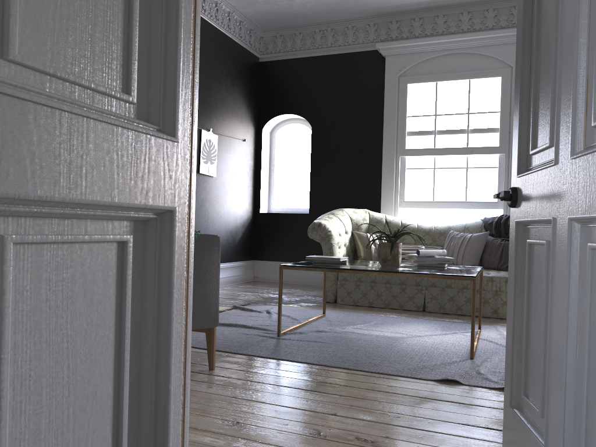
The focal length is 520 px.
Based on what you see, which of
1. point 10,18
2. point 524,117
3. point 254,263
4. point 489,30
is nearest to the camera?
point 10,18

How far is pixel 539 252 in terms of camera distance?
5.62ft

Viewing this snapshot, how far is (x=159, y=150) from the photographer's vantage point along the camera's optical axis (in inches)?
46.4

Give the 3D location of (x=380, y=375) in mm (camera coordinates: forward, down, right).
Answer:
(3031, 833, 484)

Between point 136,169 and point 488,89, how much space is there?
260 inches

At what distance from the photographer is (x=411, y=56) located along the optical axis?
7116 mm

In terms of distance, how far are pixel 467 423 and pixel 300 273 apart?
5597mm

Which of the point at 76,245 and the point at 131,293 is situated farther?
the point at 131,293

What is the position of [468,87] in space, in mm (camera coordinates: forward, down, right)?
(6881, -1958, 2278)

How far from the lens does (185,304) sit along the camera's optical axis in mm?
1295

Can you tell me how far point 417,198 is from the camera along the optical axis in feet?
23.6

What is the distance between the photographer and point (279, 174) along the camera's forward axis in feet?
27.5

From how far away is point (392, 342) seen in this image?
12.8 ft

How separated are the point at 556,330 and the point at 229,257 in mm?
6232

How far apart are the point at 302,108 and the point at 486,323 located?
14.5ft

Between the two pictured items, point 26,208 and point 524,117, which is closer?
point 26,208

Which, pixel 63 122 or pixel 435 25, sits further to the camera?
pixel 435 25

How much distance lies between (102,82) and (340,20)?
7111mm

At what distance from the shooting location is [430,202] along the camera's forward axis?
7.10 meters

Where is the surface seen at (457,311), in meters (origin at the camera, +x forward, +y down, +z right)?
(5.37, 0.81, 1.66)

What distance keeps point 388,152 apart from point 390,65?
3.98 ft

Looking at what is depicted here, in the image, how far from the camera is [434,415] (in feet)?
7.88

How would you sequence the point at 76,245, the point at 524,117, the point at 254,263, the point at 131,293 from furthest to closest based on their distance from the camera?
the point at 254,263
the point at 524,117
the point at 131,293
the point at 76,245
